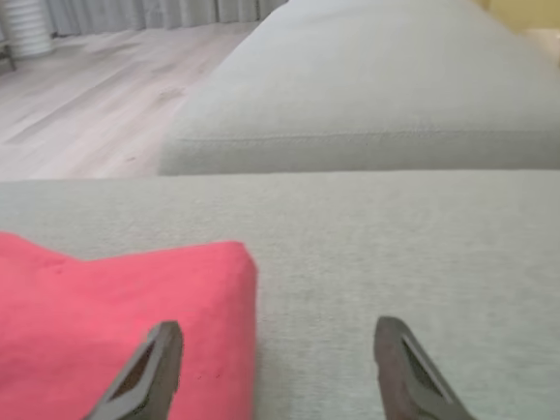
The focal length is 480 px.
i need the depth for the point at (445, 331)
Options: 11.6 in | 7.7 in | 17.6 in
7.7 in
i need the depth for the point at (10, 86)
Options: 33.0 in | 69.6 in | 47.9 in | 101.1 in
101.1 in
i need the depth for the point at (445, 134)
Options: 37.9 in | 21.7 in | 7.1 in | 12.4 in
21.7 in
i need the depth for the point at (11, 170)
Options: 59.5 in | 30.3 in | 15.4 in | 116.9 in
59.5 in
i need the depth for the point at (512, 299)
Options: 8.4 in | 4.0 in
8.4 in
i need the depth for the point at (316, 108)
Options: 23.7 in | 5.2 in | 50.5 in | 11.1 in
23.7 in
